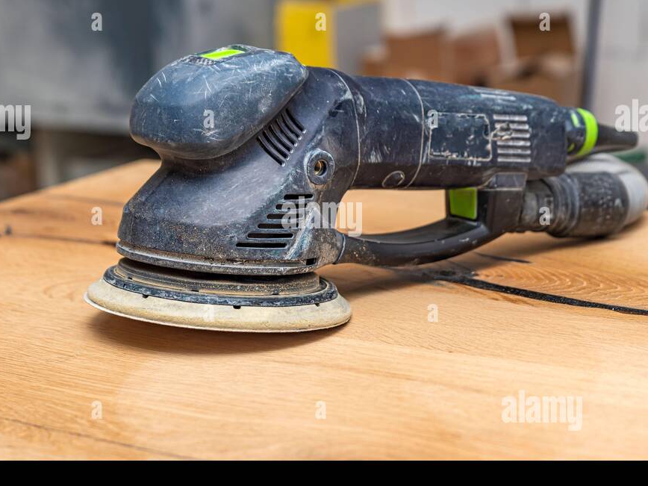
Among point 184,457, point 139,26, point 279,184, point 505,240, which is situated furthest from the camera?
point 139,26

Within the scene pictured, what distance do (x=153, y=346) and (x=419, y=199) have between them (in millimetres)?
604

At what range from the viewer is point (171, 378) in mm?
834

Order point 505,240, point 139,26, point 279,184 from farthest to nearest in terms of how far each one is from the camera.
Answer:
1. point 139,26
2. point 505,240
3. point 279,184

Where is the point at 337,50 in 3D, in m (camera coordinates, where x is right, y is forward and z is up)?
(0.03, 2.34, 0.45)

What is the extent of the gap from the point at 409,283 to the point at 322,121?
0.24 metres

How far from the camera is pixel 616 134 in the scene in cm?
120

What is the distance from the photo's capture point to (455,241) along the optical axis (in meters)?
1.07

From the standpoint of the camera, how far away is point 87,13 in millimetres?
2343

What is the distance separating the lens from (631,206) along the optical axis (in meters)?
1.22

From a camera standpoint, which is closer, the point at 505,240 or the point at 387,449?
the point at 387,449

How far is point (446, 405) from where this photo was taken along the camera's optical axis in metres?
0.78

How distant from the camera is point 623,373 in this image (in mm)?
835

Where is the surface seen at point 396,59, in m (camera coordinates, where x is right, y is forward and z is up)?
(0.16, 2.26, 0.41)

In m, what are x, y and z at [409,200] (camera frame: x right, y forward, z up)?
(0.12, 1.41, 0.06)

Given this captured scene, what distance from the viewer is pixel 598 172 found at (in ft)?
4.00

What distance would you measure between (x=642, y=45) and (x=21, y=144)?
5.66 feet

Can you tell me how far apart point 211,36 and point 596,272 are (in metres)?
1.45

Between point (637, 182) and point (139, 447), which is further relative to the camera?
point (637, 182)

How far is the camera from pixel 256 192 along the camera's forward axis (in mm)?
880

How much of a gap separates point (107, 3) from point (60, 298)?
143 centimetres

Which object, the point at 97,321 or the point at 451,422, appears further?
the point at 97,321

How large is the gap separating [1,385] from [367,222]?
1.93ft
